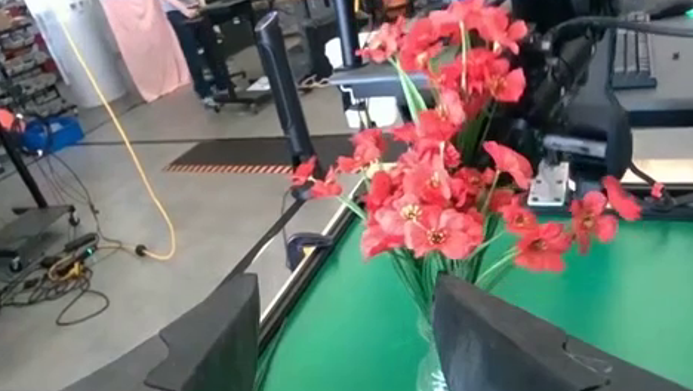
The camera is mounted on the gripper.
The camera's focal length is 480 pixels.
The distance between the lens and pixel (179, 141) is 4.27 m.
The distance from the camera to pixel (222, 271) comes out to 2.35 m.
Relative to the camera, pixel (327, 332) sits at a depth of 0.63 m.
Measured in 3D, the distance from pixel (222, 271) to pixel (57, 322) is 0.87 m.
From the viewpoint of this photo, pixel (95, 203) is 3.44 m away.
